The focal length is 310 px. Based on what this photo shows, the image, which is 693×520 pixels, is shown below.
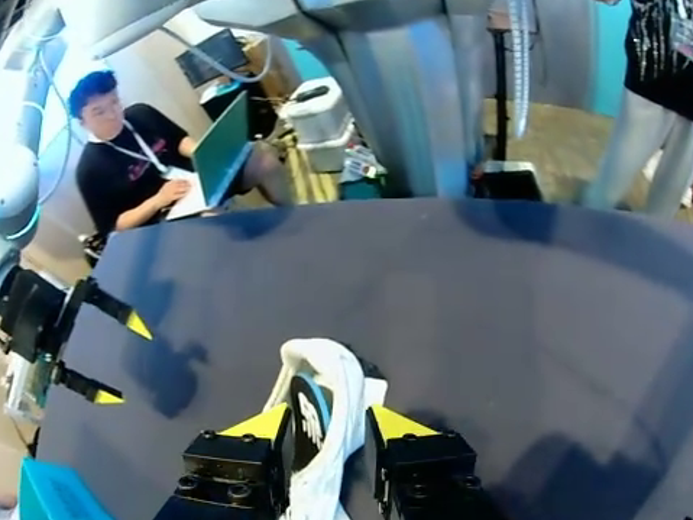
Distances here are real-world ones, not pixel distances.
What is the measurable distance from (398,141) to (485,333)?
0.523 metres

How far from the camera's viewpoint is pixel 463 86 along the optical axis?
0.573 metres

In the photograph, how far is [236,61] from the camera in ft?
6.064

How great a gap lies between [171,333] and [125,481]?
0.290 m

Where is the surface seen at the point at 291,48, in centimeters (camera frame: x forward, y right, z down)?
(182.5, -37.1, -155.8)

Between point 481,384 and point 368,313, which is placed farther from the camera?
point 368,313

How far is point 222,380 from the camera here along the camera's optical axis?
1.224 ft

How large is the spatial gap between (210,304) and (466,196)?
0.743 meters

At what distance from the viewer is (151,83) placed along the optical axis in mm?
1730

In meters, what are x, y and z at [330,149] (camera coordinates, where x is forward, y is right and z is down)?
(1.646, -0.084, -0.621)

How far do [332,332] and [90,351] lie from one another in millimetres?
620

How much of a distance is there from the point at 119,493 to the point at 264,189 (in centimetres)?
117.0

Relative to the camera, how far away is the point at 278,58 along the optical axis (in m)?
2.232

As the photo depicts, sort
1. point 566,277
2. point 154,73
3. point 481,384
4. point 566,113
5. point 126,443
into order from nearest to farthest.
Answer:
point 481,384 → point 566,277 → point 126,443 → point 566,113 → point 154,73

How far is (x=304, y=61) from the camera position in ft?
6.259

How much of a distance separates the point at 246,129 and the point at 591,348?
1181 mm

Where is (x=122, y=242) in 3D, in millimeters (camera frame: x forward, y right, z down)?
(717, -648, -67)

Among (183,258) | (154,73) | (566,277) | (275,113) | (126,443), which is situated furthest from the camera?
(275,113)

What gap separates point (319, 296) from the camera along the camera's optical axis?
0.402 metres

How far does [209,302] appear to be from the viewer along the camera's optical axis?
0.462 meters

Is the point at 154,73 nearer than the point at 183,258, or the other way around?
the point at 183,258

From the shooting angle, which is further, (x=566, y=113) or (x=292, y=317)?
(x=566, y=113)

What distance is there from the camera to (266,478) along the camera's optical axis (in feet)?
0.220
